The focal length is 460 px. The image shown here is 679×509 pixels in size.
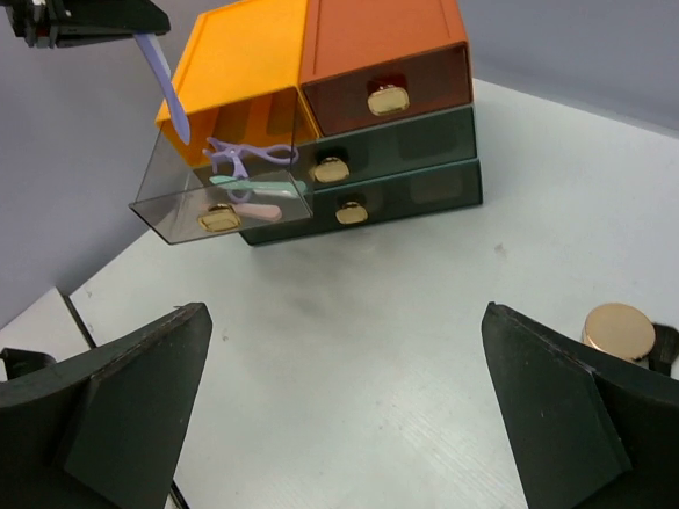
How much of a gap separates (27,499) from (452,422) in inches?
16.80

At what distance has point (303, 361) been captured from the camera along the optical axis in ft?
1.74

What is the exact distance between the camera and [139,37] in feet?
1.11

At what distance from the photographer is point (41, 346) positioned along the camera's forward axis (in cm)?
66.7

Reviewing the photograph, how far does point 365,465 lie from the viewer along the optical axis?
0.45m

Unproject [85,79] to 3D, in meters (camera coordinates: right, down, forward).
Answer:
(-0.348, -0.240, 0.619)

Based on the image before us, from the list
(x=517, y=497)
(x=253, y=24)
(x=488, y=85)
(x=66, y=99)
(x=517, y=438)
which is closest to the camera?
(x=517, y=438)

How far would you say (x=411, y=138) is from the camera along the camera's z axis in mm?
494

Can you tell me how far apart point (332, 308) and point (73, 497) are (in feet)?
1.59

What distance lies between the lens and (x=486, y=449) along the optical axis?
1.381 ft

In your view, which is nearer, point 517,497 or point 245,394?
point 517,497

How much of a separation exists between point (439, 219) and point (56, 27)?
44.6 centimetres

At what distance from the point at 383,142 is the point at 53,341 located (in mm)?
553

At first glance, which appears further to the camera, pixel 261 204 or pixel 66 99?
pixel 66 99

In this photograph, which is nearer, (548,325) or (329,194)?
(548,325)

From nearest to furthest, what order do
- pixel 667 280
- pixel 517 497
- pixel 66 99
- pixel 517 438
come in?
pixel 517 438
pixel 517 497
pixel 667 280
pixel 66 99

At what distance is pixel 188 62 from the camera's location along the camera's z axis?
1.770 feet

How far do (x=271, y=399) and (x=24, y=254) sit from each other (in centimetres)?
45.8

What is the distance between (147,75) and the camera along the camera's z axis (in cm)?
67.1

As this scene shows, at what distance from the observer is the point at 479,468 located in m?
0.41

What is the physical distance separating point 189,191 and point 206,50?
0.791ft

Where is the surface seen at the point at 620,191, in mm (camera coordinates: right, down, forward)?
(335, -75, 537)

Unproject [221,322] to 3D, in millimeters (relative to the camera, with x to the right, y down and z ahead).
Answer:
(-155, 89, 600)
